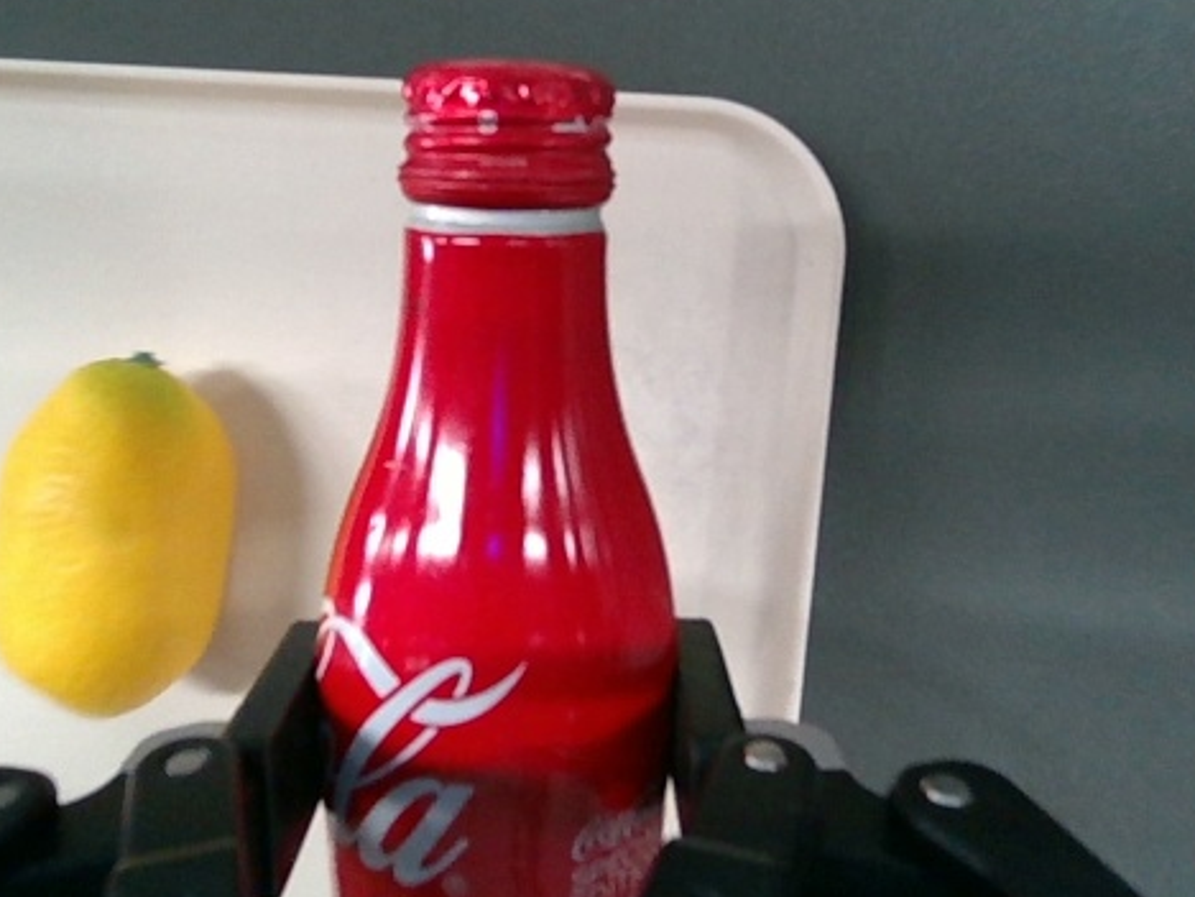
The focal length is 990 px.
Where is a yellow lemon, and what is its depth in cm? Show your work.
Pixel: (111, 540)
Endpoints: (91, 714), (130, 358)
Apparent size = √((130 - 91)² + (714 - 358)²) = 358 px
Real size ≈ 7.9 cm
Depth = focal length · real size / apparent size = 990 · 7.9 / 358 = 21.8 cm
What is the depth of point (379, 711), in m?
0.126
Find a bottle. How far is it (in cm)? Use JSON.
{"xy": [496, 655], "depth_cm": 12.2}
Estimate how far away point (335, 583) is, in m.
0.134
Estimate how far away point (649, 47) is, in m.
0.250
